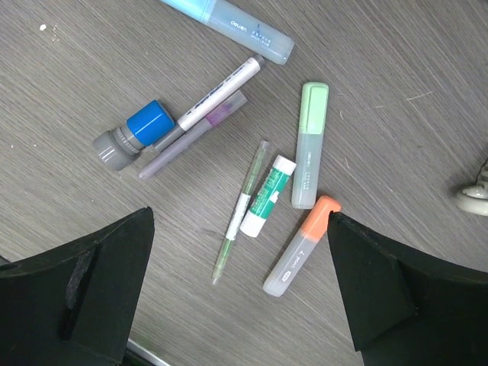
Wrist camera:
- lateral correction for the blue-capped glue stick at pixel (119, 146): left
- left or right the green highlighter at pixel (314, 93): right
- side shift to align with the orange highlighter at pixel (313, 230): right 7 cm
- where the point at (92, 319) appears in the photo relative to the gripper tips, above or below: below
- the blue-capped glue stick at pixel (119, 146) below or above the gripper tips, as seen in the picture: above
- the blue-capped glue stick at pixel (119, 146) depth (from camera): 24 cm
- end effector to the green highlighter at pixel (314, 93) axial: 15 cm
